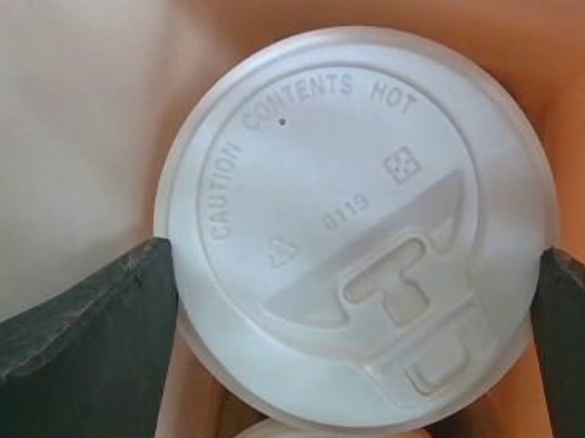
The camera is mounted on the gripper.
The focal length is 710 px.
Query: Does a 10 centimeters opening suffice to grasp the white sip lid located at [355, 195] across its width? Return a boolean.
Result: True
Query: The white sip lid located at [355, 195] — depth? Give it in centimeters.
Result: 14.1 centimeters.
